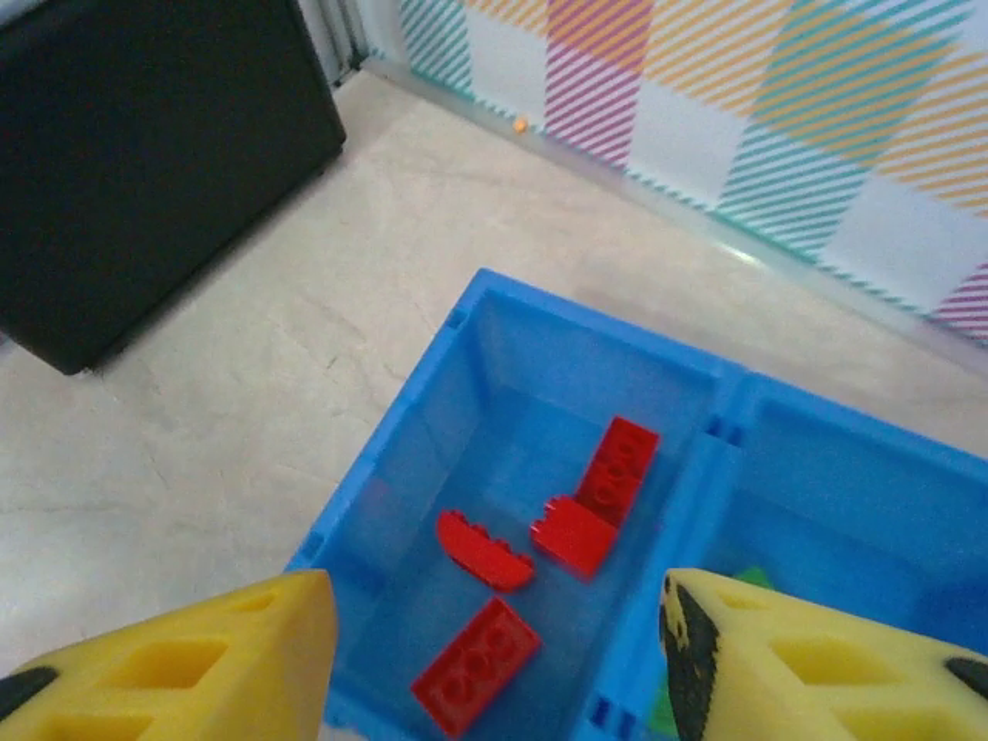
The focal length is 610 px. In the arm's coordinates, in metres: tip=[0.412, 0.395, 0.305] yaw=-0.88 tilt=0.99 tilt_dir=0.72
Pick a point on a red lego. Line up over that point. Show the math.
Red lego: pixel (482, 659)
Where the gripper would land: (519, 691)
Error right in the picture: about -0.018 m
Error up in the picture: about 0.012 m
Picture right, in the arm's axes = (cos(yaw), sin(yaw)) = (cos(-0.88), sin(-0.88)) = (0.637, -0.771)
Picture up, in the arm's axes = (-sin(yaw), cos(yaw)) = (0.771, 0.637)
Move = error right * picture right + error up * picture up = -0.018 * (0.637, -0.771) + 0.012 * (0.771, 0.637) = (-0.002, 0.022) m
Goal = tip + move = (0.412, 0.395) + (-0.002, 0.022) = (0.410, 0.417) m
Length of the move = sqrt((-0.002)^2 + 0.022^2) = 0.022 m
Lined up already (within 0.02 m)? 0.022 >= 0.02, so no
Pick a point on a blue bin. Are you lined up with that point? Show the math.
Blue bin: pixel (862, 516)
Where the gripper would land: (519, 691)
Error right in the picture: about 0.193 m
Error up in the picture: about 0.083 m
Picture right, in the arm's axes = (cos(yaw), sin(yaw)) = (cos(-0.88), sin(-0.88)) = (0.637, -0.771)
Picture up, in the arm's axes = (-sin(yaw), cos(yaw)) = (0.771, 0.637)
Move = error right * picture right + error up * picture up = 0.193 * (0.637, -0.771) + 0.083 * (0.771, 0.637) = (0.187, -0.096) m
Goal = tip + move = (0.412, 0.395) + (0.187, -0.096) = (0.599, 0.299) m
Length of the move = sqrt(0.187^2 + (-0.096)^2) = 0.210 m
Lined up (within 0.02 m)? 0.210 >= 0.02, so no
